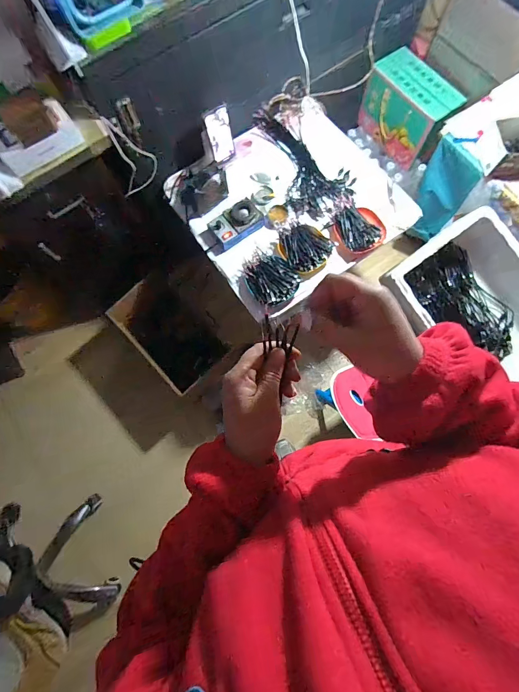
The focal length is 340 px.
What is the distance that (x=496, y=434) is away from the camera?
0.969 ft

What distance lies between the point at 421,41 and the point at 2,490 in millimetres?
2229

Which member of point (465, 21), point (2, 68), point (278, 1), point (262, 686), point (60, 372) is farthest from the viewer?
point (60, 372)

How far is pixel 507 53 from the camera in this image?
105.6 cm

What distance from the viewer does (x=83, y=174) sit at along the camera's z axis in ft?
3.009

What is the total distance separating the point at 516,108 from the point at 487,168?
243mm

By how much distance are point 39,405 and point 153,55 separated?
4.377ft

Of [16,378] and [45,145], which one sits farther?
[16,378]

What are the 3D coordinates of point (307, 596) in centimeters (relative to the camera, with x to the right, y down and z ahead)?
(3.0, 15.4, 21.1)

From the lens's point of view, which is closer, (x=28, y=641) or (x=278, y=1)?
(x=28, y=641)

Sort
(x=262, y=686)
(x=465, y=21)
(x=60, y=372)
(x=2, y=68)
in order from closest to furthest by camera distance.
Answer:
(x=262, y=686) → (x=2, y=68) → (x=465, y=21) → (x=60, y=372)

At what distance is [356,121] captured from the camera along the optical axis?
4.401 ft

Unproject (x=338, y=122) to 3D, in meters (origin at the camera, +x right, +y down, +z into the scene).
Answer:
(0.313, -0.887, 1.360)

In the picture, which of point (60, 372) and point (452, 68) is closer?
point (452, 68)

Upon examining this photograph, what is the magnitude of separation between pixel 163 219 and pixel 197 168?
201 millimetres

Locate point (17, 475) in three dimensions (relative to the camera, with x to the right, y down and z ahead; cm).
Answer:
(-96.2, 51.4, 136.6)

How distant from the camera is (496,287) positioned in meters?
1.167

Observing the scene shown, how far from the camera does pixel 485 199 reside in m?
1.067

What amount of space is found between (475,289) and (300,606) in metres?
1.243

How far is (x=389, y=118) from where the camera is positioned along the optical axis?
1270 mm

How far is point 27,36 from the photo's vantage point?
73.1cm

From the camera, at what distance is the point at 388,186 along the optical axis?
103.0 centimetres

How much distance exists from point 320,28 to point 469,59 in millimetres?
505
